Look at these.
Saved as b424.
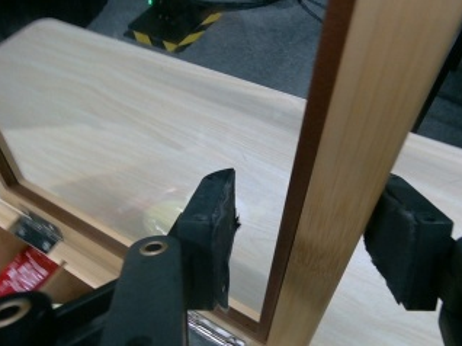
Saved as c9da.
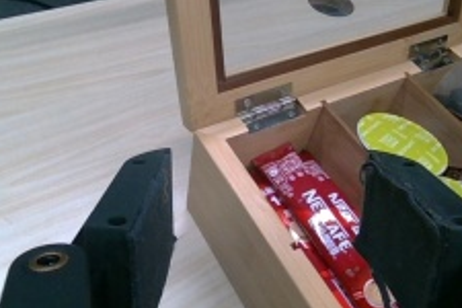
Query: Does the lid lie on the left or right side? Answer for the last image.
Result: right
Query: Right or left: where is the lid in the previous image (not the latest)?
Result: left
